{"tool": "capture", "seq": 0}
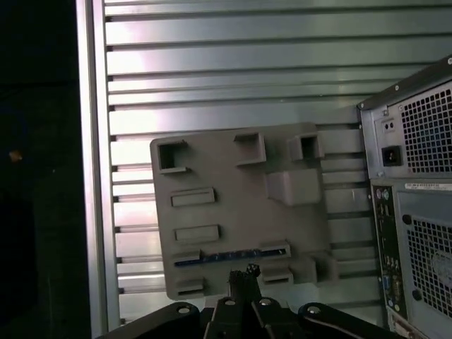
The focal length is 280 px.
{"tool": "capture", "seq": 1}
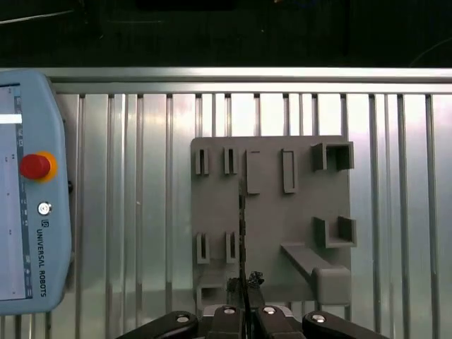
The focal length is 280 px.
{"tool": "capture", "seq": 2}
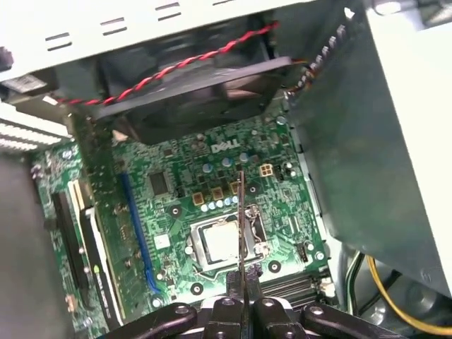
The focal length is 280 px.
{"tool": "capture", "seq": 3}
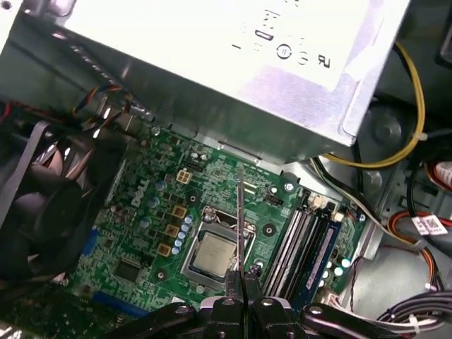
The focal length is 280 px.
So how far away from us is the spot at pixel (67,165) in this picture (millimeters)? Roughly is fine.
158 millimeters.

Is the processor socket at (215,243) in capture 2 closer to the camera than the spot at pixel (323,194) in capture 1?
Yes.

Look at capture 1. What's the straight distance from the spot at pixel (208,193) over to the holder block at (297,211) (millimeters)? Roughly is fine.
118 millimeters.

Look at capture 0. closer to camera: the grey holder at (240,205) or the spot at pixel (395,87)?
The spot at pixel (395,87).

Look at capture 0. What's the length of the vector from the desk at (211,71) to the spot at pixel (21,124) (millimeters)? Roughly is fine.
1160 millimeters.

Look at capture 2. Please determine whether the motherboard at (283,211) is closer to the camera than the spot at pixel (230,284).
No.

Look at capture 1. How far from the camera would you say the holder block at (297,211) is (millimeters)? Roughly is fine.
367 millimeters.

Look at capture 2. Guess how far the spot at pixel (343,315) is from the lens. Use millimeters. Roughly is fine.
95 millimeters.

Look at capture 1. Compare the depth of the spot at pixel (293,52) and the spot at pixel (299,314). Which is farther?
The spot at pixel (293,52).

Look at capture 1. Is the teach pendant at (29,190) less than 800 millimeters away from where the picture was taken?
Yes.

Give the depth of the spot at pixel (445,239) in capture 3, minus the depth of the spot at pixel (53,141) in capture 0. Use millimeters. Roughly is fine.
-984 millimeters.

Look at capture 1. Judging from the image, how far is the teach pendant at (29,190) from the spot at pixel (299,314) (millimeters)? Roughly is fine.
374 millimeters.

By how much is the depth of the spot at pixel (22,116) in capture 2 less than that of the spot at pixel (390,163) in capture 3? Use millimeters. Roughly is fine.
29 millimeters.

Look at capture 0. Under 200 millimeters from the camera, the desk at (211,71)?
No.

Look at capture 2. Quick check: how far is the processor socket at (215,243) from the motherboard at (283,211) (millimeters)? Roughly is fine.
70 millimeters.

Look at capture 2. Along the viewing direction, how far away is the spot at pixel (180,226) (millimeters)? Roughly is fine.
263 millimeters.

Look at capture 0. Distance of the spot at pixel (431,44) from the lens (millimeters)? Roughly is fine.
378 millimeters.

